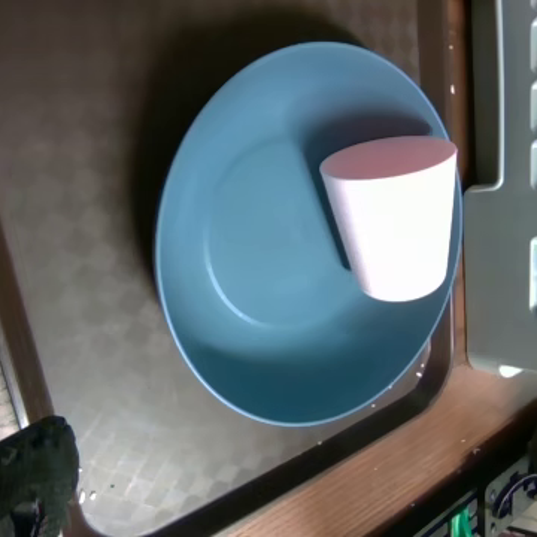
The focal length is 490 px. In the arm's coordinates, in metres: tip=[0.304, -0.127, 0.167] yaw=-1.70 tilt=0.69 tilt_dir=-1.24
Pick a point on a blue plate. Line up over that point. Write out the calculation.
Blue plate: pixel (296, 348)
Where the gripper would land: (86, 288)
Offset right in the image ≈ 0.121 m
Offset up in the image ≈ -0.053 m
Image right, in the arm's axes = (cos(yaw), sin(yaw)) = (cos(-1.70), sin(-1.70)) = (-0.129, -0.992)
Image up, in the arm's axes = (-sin(yaw), cos(yaw)) = (0.992, -0.129)
Move = offset right · image right + offset up · image up = 0.121 · (-0.129, -0.992) + (-0.053) · (0.992, -0.129) = (-0.068, -0.113) m
New position = tip + move = (0.304, -0.127) + (-0.068, -0.113) = (0.236, -0.240) m
Distance to move = √((-0.068)² + (-0.113)²) = 0.132 m
Lined up already (within 0.02 m)? 0.132 ≥ 0.02, so no
